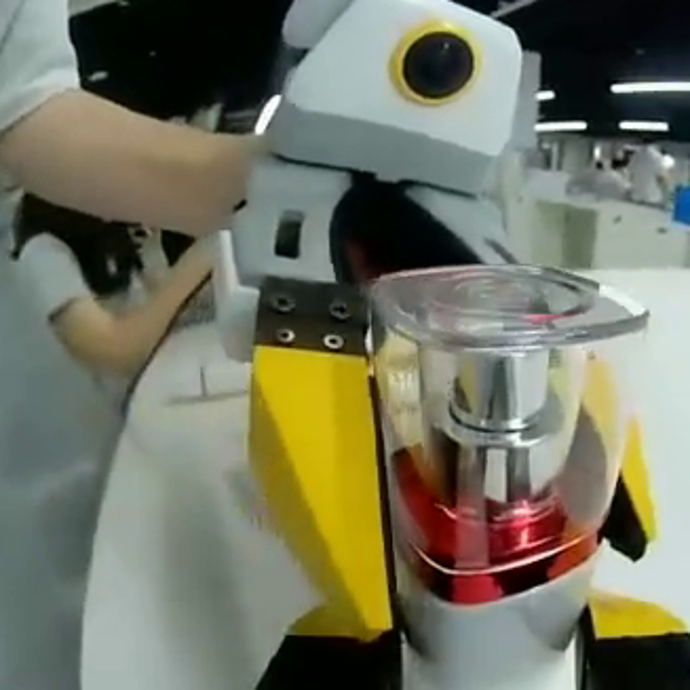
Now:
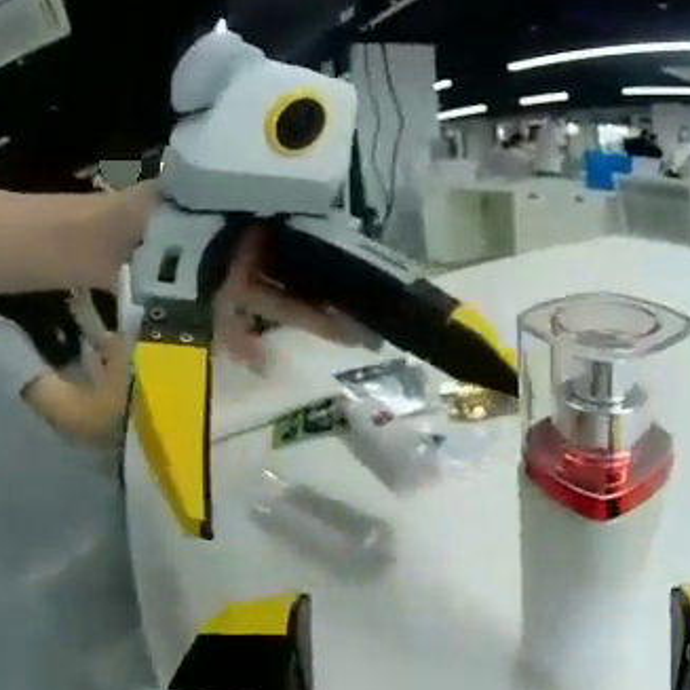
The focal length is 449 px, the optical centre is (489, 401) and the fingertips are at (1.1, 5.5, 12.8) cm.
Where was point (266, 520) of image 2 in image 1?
[238, 489]
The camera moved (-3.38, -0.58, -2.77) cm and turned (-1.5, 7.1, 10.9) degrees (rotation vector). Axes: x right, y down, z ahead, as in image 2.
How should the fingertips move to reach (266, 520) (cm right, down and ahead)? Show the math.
Same point in image 1: (238, 489)
Lens distortion: significant, but it mostly cancels in the depth
Without the rotation = (238, 489) rotated by (1.5, -7.1, -10.9) degrees = (184, 538)
Shift in x = 184 - 266 = -82 px
Pixels from centre = 184 - 489 = -305 px
Depth = (focal length * move right - pixels from centre * move ahead) / shift = (449 * (-3.38) - (-305) * (-2.77)) / (-82) = (-1517.62 - 844.85) / (-82) = -2362.47 / (-82) = 28.8 cm
Right of the camera ~ -16.1 cm
Down from the camera ~ 8.6 cm
From the fingertips = (right, down, depth) - fingertips = (-16.1, 8.6, 28.8) - (1.1, 5.5, 12.8) = (-17.2, 3.1, 16.0) cm
Between the fingers? no
